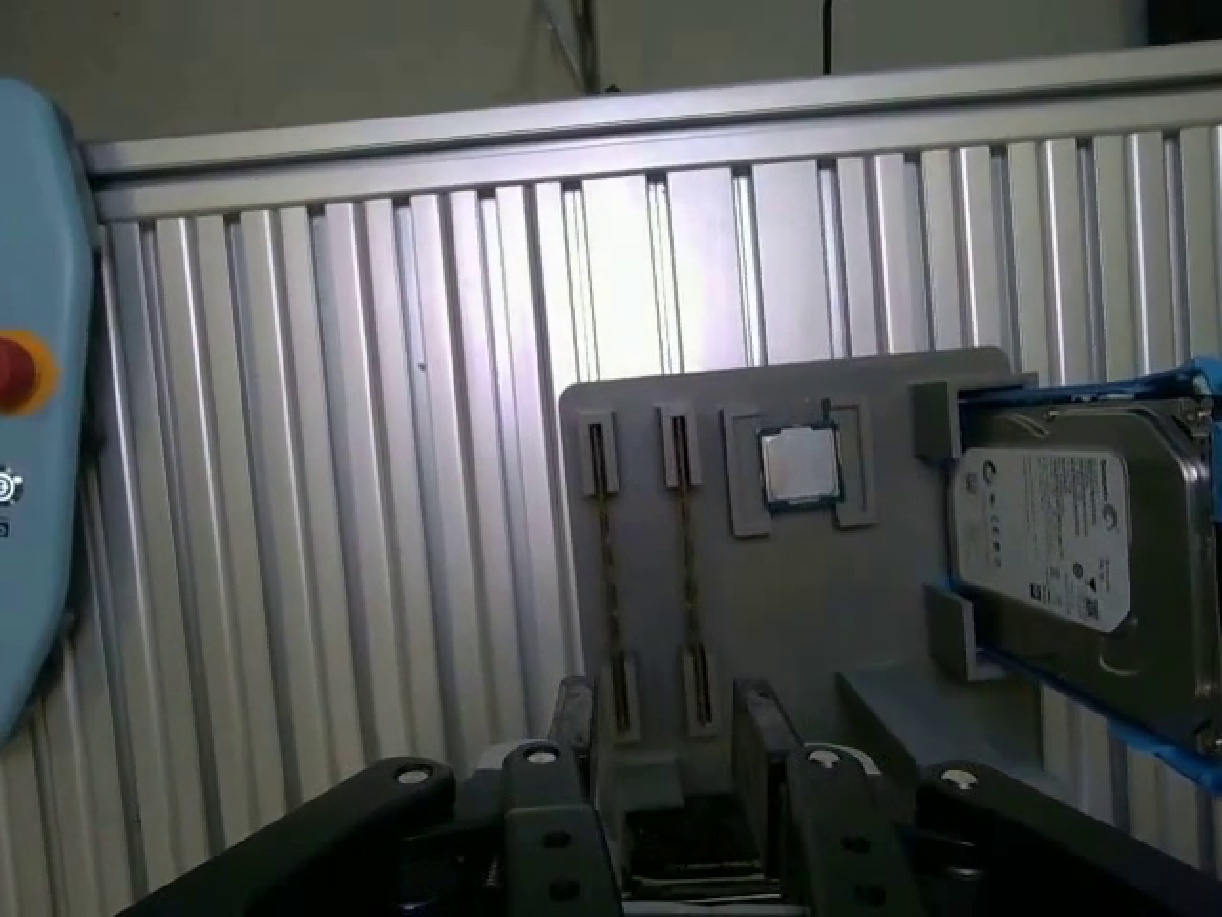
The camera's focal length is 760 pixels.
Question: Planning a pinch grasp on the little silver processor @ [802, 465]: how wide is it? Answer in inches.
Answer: The little silver processor @ [802, 465]: about 1.4 in.

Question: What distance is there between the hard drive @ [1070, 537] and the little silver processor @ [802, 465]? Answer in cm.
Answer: Straight line: 10.9 cm.

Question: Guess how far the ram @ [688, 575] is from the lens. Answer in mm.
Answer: That's 343 mm.

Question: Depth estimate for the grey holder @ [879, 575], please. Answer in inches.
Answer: 13.6 in or so.

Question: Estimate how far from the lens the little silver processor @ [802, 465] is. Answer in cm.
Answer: Its depth is about 33.2 cm.

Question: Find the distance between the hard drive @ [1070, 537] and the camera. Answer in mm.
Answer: Looks like 252 mm.

